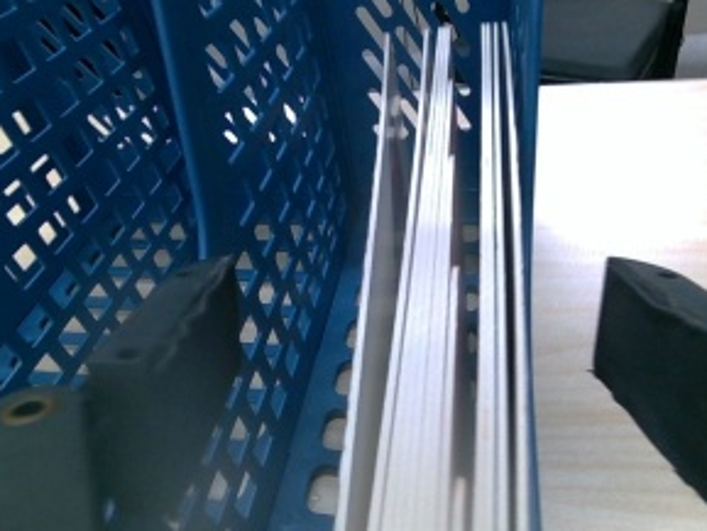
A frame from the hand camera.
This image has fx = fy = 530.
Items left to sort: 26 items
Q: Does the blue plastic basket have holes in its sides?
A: Yes, the sides of the basket are perforated.
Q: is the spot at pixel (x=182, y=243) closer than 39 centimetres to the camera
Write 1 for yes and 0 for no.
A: 1
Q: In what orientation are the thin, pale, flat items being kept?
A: Standing on edge
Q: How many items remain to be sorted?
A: There are 26 items left to sort.
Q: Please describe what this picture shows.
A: The picture shows several thin, pale, flat items standing on edge in a blue perforated plastic basket beside a light wood-grain surface, with dark gripper fingers on either side.
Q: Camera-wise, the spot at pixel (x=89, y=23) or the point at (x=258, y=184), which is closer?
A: The point at (x=258, y=184).
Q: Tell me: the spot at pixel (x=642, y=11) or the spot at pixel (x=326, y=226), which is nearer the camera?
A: The spot at pixel (x=326, y=226).
